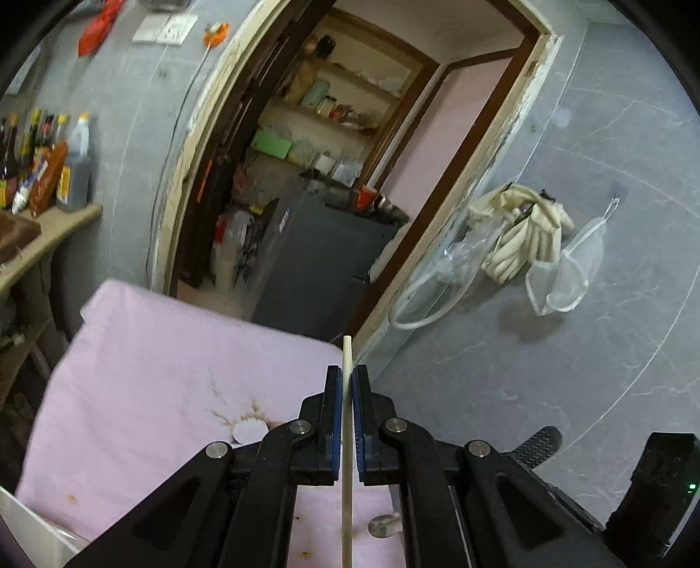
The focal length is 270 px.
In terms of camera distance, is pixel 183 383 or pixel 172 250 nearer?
pixel 183 383

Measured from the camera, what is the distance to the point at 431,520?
0.142 ft

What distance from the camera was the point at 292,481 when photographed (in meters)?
0.06

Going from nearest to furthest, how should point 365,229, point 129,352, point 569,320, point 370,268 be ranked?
point 129,352
point 569,320
point 365,229
point 370,268

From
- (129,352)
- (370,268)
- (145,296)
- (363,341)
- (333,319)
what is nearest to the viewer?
(129,352)

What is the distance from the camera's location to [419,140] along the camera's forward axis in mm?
1327

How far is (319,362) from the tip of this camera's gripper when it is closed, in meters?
0.36

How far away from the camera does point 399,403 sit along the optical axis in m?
0.86

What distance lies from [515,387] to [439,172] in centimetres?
99.2

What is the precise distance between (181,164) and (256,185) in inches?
49.95

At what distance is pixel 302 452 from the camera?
72 millimetres

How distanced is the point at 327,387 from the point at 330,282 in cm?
111.0

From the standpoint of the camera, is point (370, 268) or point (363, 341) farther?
point (370, 268)

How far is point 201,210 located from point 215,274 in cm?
46.5

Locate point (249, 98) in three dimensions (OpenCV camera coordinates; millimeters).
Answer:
(-475, -1023, 976)

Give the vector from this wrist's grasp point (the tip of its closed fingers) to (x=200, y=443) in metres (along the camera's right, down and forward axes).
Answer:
(-0.177, 0.135, 0.133)

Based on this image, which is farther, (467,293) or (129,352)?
(467,293)

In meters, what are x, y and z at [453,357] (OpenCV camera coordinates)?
(0.306, 0.151, 0.716)

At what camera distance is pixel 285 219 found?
1.08 m

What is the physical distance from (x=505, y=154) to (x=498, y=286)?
0.40 meters

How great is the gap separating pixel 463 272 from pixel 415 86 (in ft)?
5.24

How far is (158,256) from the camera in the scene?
24.27 inches

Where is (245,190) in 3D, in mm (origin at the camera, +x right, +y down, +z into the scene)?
(-666, -758, 1587)

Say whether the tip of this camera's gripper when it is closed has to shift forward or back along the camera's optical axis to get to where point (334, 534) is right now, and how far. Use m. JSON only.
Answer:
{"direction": "forward", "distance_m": 0.107}

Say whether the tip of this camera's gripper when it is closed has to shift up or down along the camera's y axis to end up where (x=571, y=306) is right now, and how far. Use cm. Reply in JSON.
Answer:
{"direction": "up", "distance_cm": 3.2}

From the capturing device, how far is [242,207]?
5.247 feet

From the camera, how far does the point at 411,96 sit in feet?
4.57
